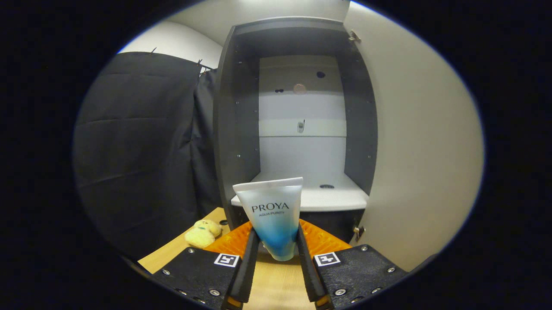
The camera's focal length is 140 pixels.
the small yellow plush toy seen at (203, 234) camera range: 412 mm.
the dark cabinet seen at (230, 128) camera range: 322 mm.
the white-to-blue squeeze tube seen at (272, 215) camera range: 105 mm.
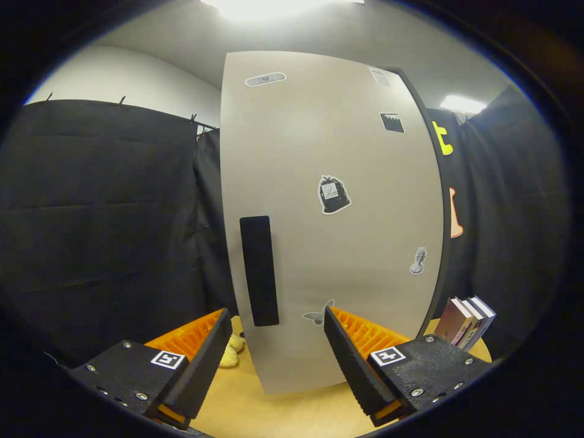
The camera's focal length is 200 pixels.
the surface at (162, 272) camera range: 786 mm.
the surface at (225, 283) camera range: 964 mm.
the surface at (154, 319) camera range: 671 mm.
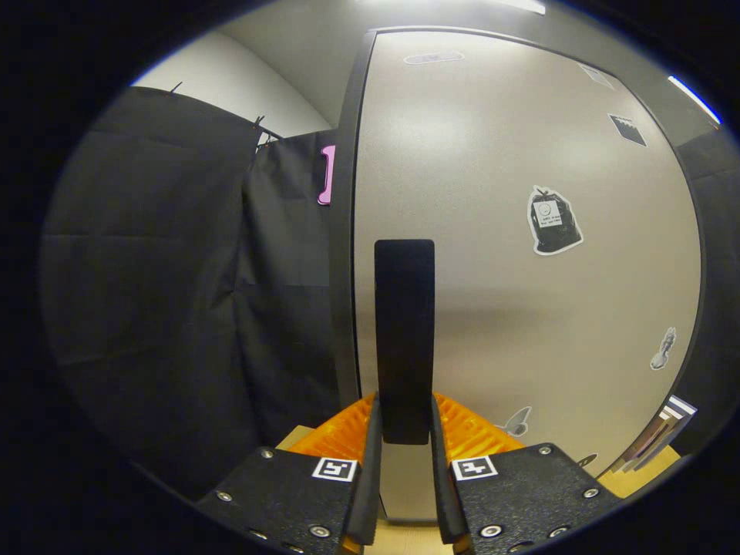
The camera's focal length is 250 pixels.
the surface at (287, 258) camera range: 875 mm.
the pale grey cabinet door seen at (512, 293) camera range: 142 mm.
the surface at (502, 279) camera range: 144 mm.
